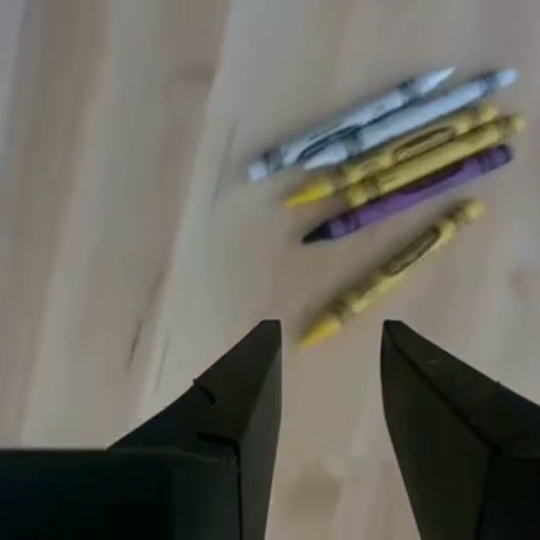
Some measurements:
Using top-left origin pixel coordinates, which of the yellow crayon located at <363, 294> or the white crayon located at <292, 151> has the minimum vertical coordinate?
the white crayon

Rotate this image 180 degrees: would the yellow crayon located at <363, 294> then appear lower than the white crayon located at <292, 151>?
no

